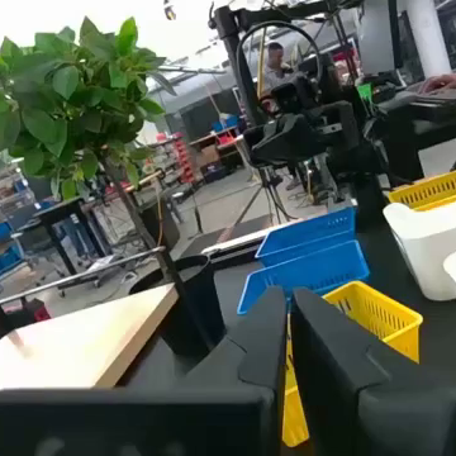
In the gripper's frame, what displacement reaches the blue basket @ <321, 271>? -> Move 82mm right, 182mm down and 397mm forward.
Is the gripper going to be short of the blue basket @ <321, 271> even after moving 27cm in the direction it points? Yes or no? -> yes
